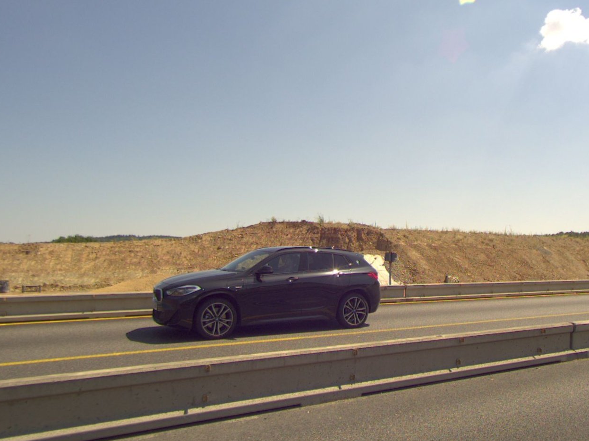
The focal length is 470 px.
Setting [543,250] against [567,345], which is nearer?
[567,345]

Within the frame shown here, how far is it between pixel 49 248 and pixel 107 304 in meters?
44.6

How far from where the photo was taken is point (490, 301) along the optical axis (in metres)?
12.6

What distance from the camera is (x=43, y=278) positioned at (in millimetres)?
45360

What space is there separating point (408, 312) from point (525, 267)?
154ft

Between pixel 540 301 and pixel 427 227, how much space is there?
139ft

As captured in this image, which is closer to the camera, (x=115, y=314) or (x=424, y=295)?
(x=115, y=314)

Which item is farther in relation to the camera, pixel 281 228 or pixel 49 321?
pixel 281 228

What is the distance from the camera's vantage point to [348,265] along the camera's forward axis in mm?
10271

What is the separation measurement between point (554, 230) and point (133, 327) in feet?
222

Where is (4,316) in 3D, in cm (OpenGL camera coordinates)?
(-552, -180, -957)

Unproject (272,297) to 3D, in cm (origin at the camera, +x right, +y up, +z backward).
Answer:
(-38, -135, -845)

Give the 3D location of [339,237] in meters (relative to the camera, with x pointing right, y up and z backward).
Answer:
(4.82, -1.73, -49.14)

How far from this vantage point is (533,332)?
598 centimetres

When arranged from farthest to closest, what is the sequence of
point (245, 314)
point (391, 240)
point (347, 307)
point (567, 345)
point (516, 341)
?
point (391, 240) → point (347, 307) → point (245, 314) → point (567, 345) → point (516, 341)

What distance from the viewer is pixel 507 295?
14410 millimetres

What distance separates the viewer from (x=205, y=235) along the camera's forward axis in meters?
53.2

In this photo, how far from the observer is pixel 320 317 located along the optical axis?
9469 mm

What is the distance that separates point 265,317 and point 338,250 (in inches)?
1523

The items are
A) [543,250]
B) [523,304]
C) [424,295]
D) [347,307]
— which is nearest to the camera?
[347,307]

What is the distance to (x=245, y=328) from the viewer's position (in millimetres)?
8299

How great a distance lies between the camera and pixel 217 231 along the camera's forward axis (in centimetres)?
5368

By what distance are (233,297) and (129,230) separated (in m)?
48.1
